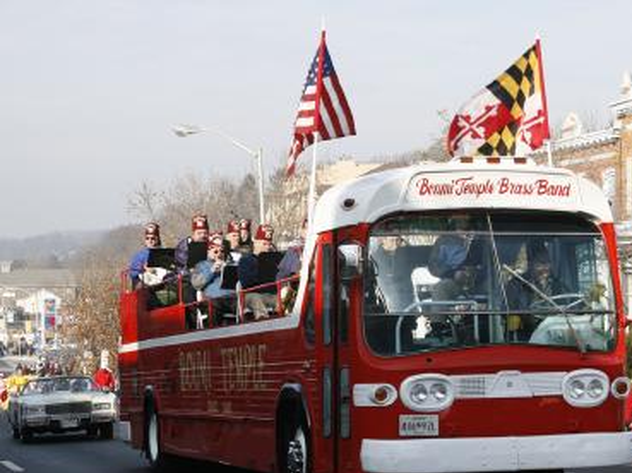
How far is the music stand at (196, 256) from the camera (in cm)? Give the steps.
Edges: (194, 241), (194, 266)
Real span ≈ 31.6 cm
Span in pixels = 266 - 241 = 25 px
Focal length ≈ 1470 px
Depth = focal length × real span / span in pixels = 1470 × 31.6 / 25 = 1858.1 cm
